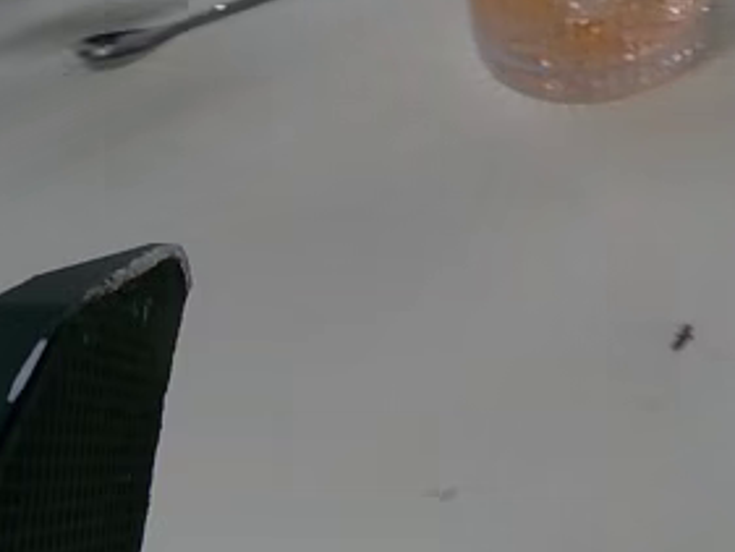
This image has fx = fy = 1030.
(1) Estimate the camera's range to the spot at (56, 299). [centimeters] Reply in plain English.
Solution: About 8.0 cm.
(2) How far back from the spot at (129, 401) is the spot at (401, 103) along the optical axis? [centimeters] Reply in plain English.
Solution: 19.6 cm, approximately.
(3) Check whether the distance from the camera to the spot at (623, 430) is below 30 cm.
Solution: yes
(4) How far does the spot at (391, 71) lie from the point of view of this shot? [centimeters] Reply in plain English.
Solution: Roughly 29.5 cm.
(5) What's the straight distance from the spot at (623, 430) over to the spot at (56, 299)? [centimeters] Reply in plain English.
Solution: Around 14.6 cm.
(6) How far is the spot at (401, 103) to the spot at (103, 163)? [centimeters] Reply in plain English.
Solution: About 8.4 cm.
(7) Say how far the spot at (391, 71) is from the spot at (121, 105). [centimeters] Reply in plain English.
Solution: Around 8.0 cm.
